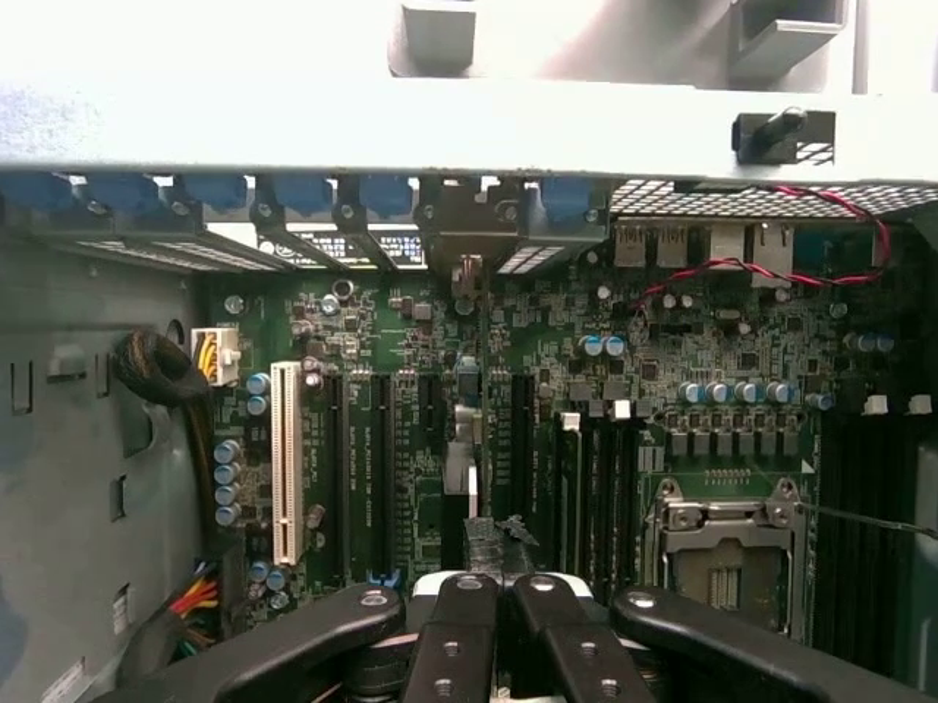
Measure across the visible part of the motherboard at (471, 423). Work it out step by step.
Real size ≈ 27.4 cm
Edge pixels: (216, 415), (821, 434)
Size in the image = sqrt((821 - 216)^2 + (434 - 415)^2) = 605 px
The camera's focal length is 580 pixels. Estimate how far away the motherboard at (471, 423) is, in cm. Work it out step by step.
Depth = focal length * real size / size in the image = 580 * 27.4 / 605 = 26.3 cm
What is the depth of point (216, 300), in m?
0.250
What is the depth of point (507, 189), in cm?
14.0
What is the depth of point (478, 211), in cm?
14.0
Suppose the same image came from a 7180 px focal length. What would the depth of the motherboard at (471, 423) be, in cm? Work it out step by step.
Depth = focal length * real size / size in the image = 7180 * 27.4 / 605 = 325.2 cm
